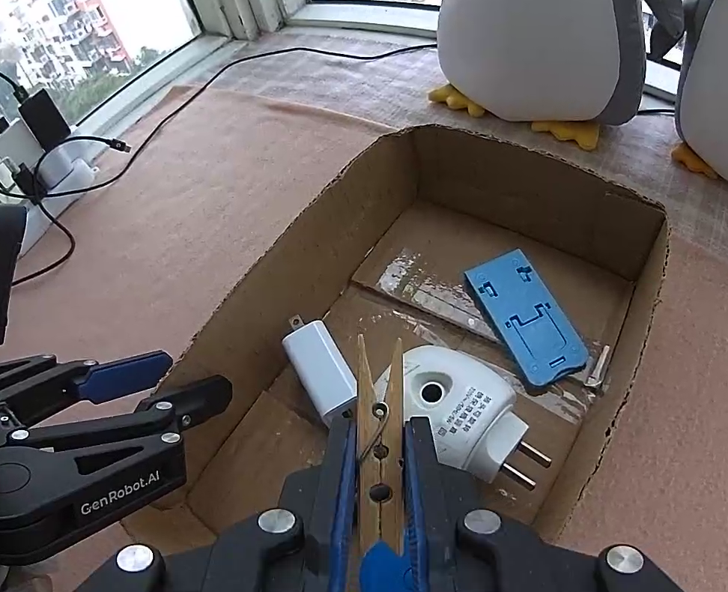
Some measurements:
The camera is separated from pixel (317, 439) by 22 cm.
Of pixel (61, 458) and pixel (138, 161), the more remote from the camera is pixel (138, 161).
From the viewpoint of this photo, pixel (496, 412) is 16 cm away.
